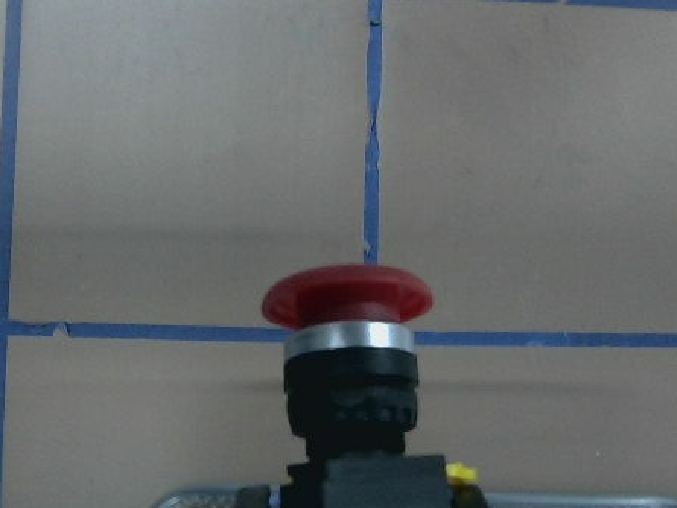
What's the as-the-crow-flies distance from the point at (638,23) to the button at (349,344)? Somewhere around 440 millimetres.
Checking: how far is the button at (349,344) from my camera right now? Roughly 159 millimetres.
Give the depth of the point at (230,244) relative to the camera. The camera is 461 millimetres from the point at (230,244).
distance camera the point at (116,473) The camera is 442 millimetres from the point at (116,473).
